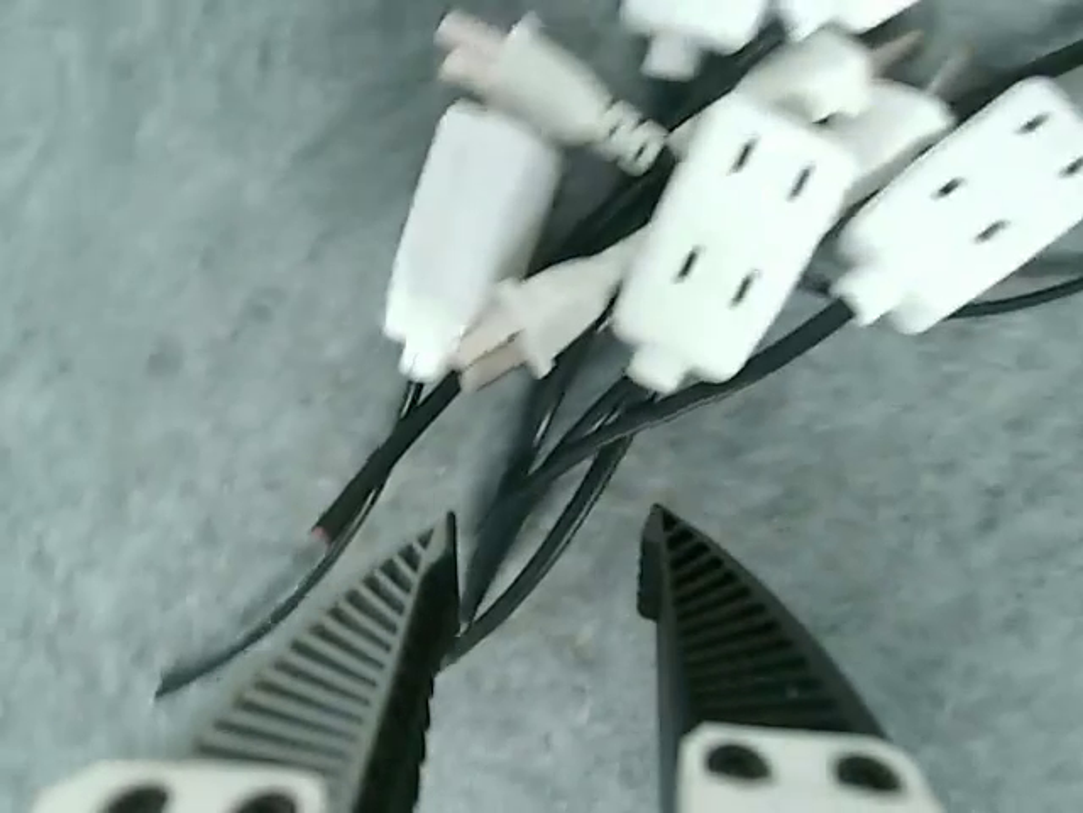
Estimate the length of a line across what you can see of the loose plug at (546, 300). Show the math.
Physical size ≈ 1.9 cm
Edge pixels: (524, 279), (582, 335)
Size in the image = sqrt((582 - 524)^2 + (335 - 279)^2) = 81 px
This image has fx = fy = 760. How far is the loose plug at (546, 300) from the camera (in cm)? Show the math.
Distance from the camera = focal length * physical size / size in the image = 760 * 1.9 / 81 = 17.8 cm
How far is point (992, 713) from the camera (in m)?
0.21
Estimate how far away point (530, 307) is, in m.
0.17
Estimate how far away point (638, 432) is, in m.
0.19
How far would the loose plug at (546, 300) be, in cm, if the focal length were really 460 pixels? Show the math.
Distance from the camera = focal length * physical size / size in the image = 460 * 1.9 / 81 = 10.8 cm
